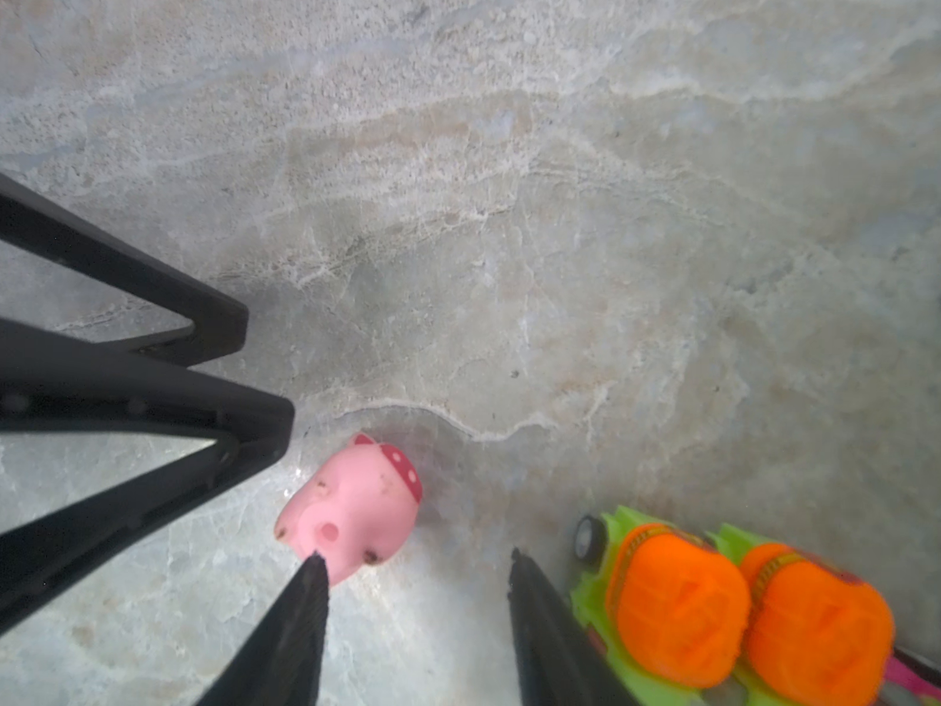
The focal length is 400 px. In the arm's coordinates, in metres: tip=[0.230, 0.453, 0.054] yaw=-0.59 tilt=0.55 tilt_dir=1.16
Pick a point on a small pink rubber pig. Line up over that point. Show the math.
Small pink rubber pig: at (348, 518)
Going straight down, the gripper lands at: (425, 523)
Offset right in the image ≈ -0.017 m
Offset up in the image ≈ 0.010 m
Image right, in the arm's axes = (cos(yaw), sin(yaw)) = (cos(-0.59), sin(-0.59)) = (0.831, -0.556)
Image up, in the arm's axes = (-sin(yaw), cos(yaw)) = (0.556, 0.831)
Move = offset right · image right + offset up · image up = -0.017 · (0.831, -0.556) + 0.010 · (0.556, 0.831) = (-0.009, 0.018) m
Target = tip + move = (0.230, 0.453) + (-0.009, 0.018) = (0.221, 0.471) m
Length of the move = √((-0.009)² + 0.018²) = 0.02012 m
Lined up to begin with (within 0.02 m)? 0.02012 ≥ 0.02, so no
